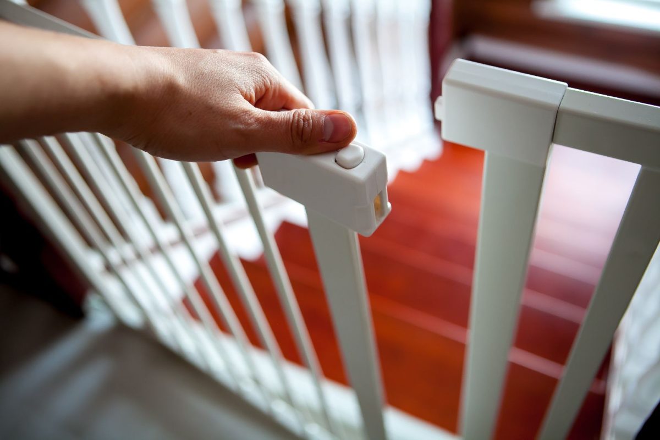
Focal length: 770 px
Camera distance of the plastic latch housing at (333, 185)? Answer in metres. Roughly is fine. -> The plastic latch housing at (333, 185) appears at a camera distance of 0.45 m.
